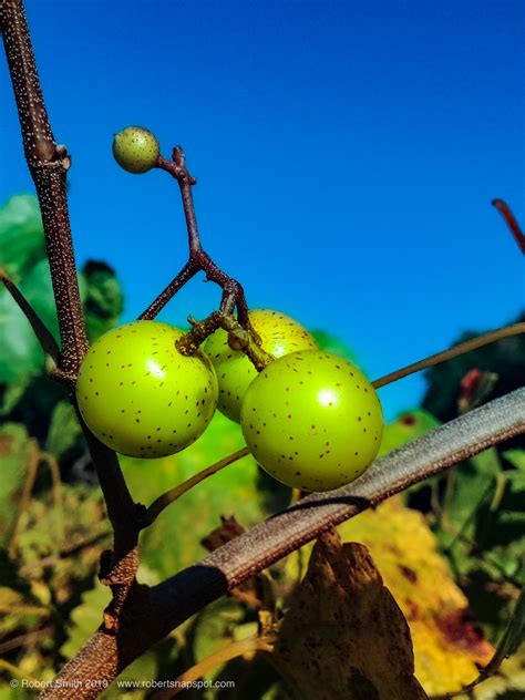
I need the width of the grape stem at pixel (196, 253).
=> The width across the grape stem at pixel (196, 253) works out to 1.4 cm.
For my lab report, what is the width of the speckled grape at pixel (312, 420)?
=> The speckled grape at pixel (312, 420) is roughly 2.1 cm across.
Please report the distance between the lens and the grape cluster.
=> The depth at the grape cluster is 18.5 cm.
